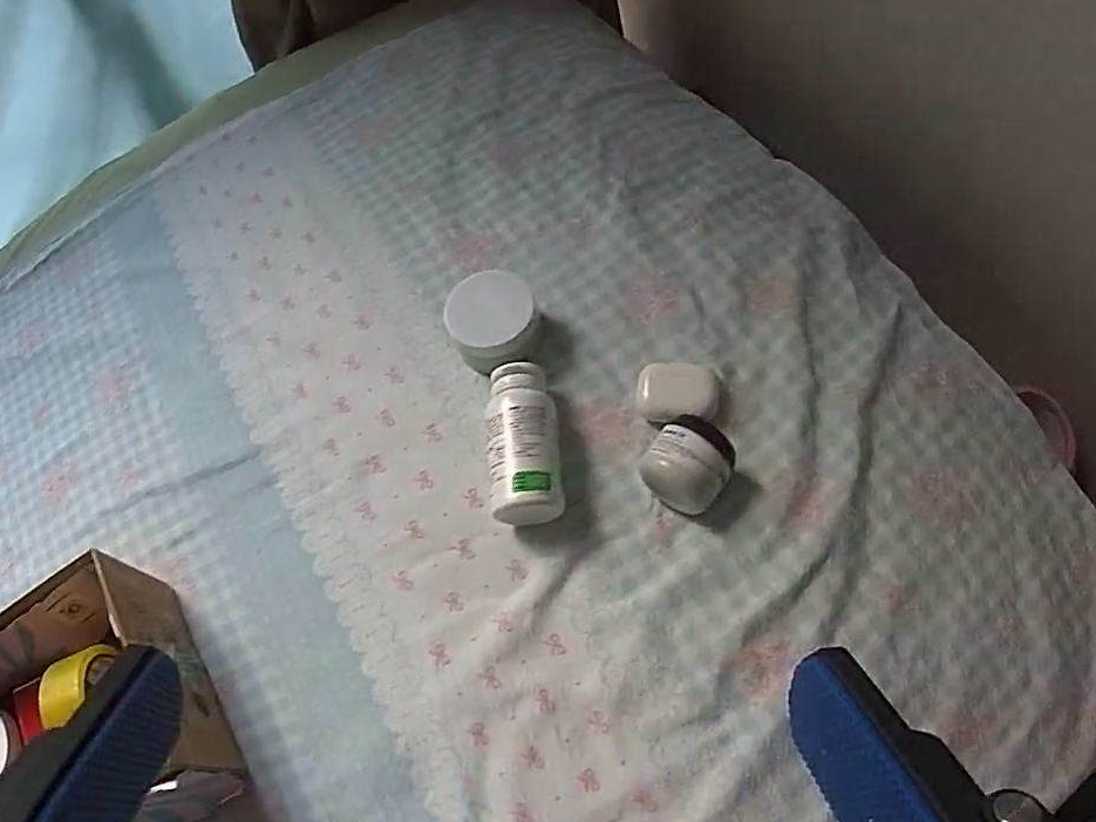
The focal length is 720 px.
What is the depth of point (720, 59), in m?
0.771
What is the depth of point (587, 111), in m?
0.637
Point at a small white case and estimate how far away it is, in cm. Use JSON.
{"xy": [676, 389], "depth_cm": 49.3}
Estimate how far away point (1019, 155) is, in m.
0.441
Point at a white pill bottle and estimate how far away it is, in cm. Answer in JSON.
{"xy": [522, 449], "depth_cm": 47.3}
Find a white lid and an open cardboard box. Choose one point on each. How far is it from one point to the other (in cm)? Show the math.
White lid: at (496, 319), depth ≈ 52.0 cm
Open cardboard box: at (154, 586), depth ≈ 50.7 cm
Offset across the image ≈ 33.1 cm
Depth offset = 52.0 − 50.7 = 1.3 cm
Total distance = √(offset across the image² + depth offset²) = √(33.1² + 1.3²) = 33.1 cm
